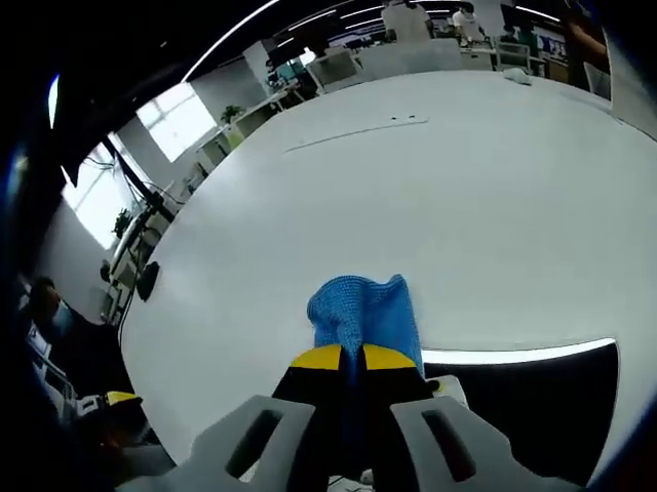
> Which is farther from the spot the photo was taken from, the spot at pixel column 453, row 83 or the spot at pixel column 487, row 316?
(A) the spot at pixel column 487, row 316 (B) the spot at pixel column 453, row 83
B
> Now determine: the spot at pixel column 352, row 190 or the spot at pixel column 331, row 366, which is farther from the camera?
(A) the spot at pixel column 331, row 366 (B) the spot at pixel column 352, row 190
B
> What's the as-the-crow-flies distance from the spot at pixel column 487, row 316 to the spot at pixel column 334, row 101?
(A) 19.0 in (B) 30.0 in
B
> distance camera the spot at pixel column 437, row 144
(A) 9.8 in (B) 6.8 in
A
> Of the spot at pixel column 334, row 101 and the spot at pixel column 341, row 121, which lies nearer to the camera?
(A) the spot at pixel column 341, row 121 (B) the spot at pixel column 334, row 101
A
